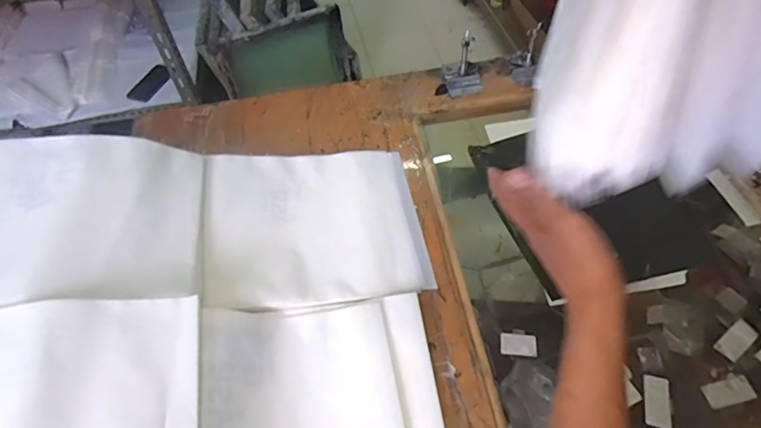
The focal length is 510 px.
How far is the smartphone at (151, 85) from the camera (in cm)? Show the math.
Opposite edges: (165, 66), (132, 100)
Real size across the view: about 14.8 cm
Size in pixels = sqrt((165 - 132)^2 + (100 - 66)^2) = 47 px
Depth = focal length * real size / size in pixels = 510 * 14.8 / 47 = 160.6 cm
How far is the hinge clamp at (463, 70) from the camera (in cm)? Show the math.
Opposite edges: (465, 30), (477, 93)
Real size across the view: about 11.0 cm
Size in pixels = sqrt((477 - 465)^2 + (93 - 30)^2) = 64 px
Depth = focal length * real size / size in pixels = 510 * 11.0 / 64 = 87.7 cm
